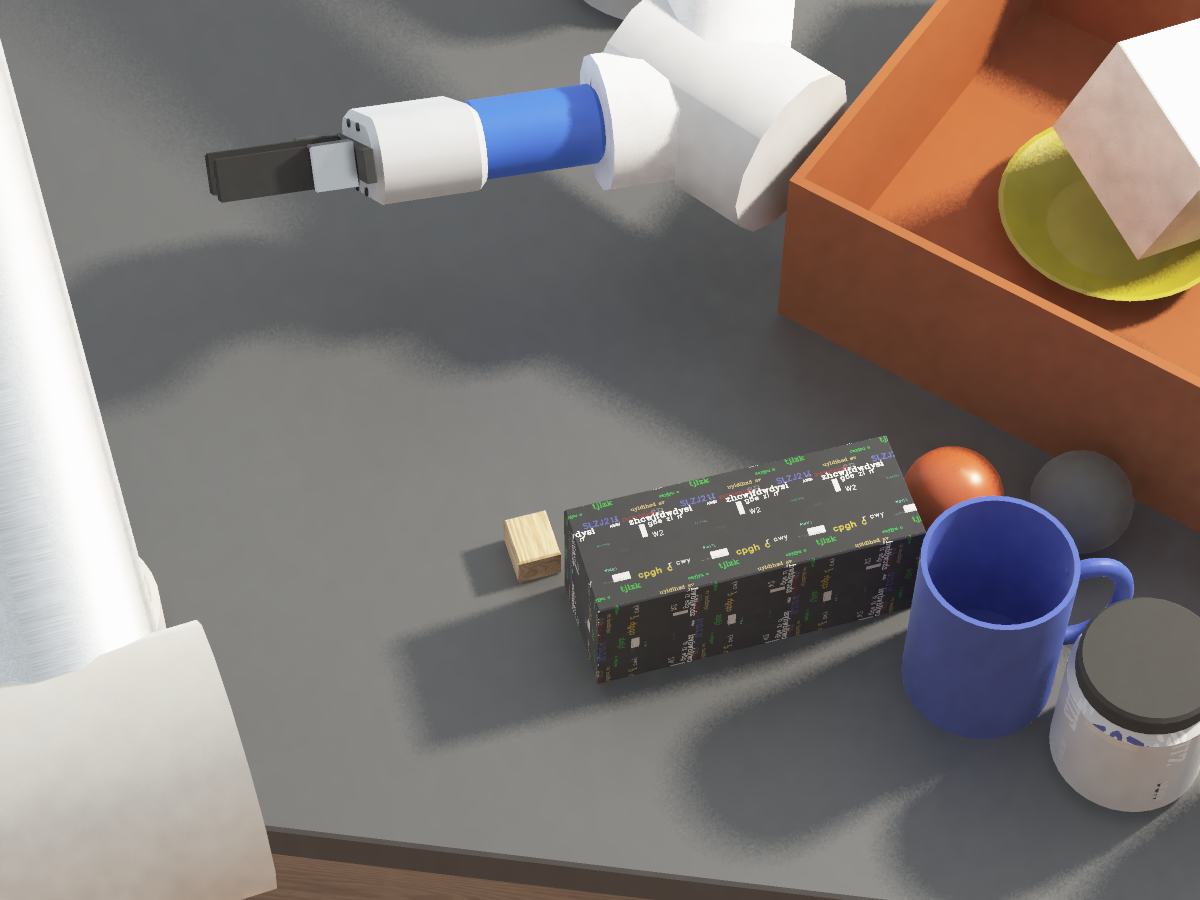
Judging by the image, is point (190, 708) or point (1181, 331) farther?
point (1181, 331)

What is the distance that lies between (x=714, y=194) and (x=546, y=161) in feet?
0.312

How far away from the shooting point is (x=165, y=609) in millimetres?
1634

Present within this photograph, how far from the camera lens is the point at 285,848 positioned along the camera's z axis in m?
1.574

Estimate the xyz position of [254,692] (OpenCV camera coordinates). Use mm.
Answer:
(-185, 130, 1605)

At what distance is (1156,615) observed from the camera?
152.4 centimetres

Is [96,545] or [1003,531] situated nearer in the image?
[96,545]

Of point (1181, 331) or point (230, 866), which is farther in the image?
point (1181, 331)

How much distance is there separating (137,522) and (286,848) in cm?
21.4

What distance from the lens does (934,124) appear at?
1828 millimetres

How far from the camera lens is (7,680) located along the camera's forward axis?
829mm

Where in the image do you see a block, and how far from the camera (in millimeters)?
(532, 546), 1634 millimeters

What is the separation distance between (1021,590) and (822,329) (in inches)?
8.70

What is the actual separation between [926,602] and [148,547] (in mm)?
437

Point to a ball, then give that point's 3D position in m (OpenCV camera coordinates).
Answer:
(1085, 497), at (0.262, 0.026, 1.615)

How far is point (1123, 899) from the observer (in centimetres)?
153.8

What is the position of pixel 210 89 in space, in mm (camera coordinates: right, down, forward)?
(-240, -223, 1849)

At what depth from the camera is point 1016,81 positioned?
6.079 feet

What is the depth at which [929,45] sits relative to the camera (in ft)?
5.711
